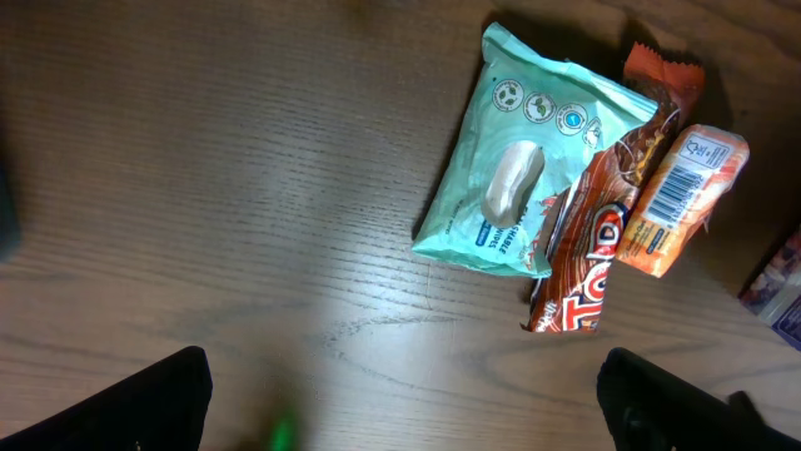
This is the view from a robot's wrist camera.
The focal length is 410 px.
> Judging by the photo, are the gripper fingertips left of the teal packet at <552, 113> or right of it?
left
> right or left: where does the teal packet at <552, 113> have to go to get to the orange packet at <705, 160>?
right
